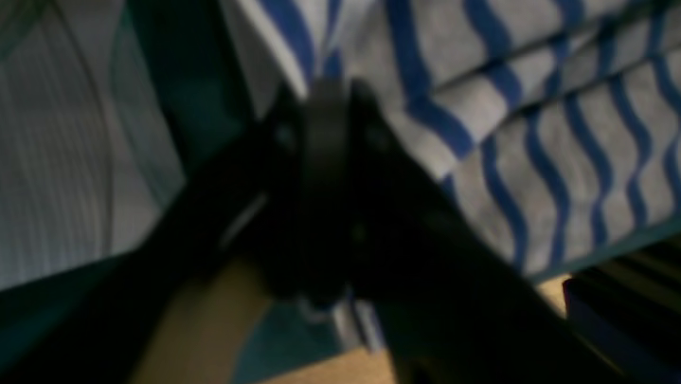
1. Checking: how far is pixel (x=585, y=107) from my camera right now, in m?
Approximately 0.189 m.
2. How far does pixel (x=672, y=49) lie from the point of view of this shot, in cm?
Close to 19.0 cm.
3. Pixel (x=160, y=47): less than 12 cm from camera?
no
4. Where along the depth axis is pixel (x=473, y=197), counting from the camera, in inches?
That's 7.3 in.
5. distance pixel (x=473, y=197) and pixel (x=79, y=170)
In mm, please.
Approximately 131 mm.
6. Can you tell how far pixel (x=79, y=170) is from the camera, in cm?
About 15.6 cm.
